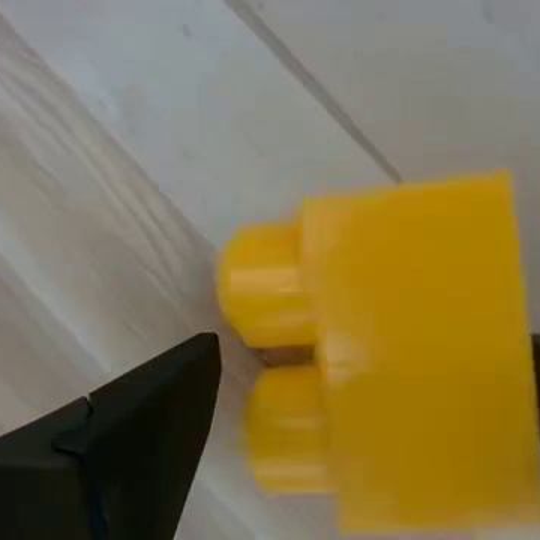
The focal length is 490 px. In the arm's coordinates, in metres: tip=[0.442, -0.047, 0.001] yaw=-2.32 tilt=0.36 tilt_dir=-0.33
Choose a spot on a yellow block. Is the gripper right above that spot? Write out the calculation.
Yellow block: pixel (402, 360)
Spot straight below the gripper: (375, 359)
Gap right in the picture ≈ 0.006 m
Gap up in the picture ≈ 0.004 m
Picture right, in the arm's axes = (cos(yaw), sin(yaw)) = (cos(-2.32), sin(-2.32)) = (-0.681, -0.732)
Picture up, in the arm's axes = (-sin(yaw), cos(yaw)) = (0.732, -0.681)
Move = gap right × picture right + gap up × picture up = 0.006 × (-0.681, -0.732) + 0.004 × (0.732, -0.681) = (-0.001, -0.007) m
New position = tip + move = (0.442, -0.047) + (-0.001, -0.007) = (0.441, -0.054) m
Distance to move = √((-0.001)² + (-0.007)²) = 0.007 m
Lined up (within 0.02 m)? 0.007 < 0.02, so yes
